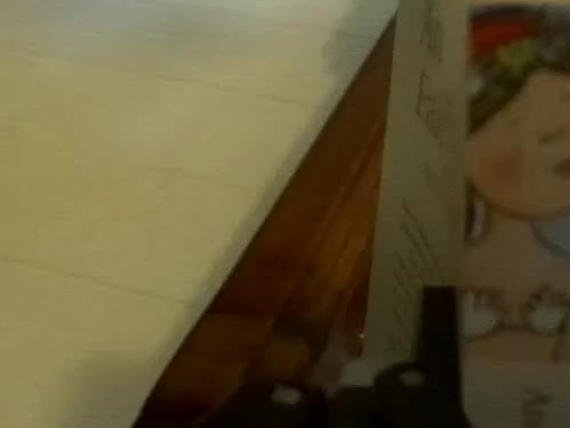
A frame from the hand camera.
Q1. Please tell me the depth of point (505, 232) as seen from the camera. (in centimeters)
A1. 11.3 centimeters

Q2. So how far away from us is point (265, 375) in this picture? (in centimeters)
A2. 26.2 centimeters

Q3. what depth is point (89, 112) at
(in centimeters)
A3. 50.0 centimeters

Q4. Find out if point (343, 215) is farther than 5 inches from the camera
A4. yes

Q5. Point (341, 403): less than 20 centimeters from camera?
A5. yes

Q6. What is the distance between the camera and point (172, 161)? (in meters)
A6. 0.463 meters

